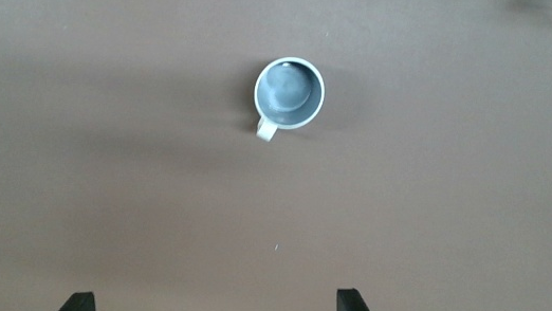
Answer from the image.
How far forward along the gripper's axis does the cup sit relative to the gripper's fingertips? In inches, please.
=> 16.5 inches
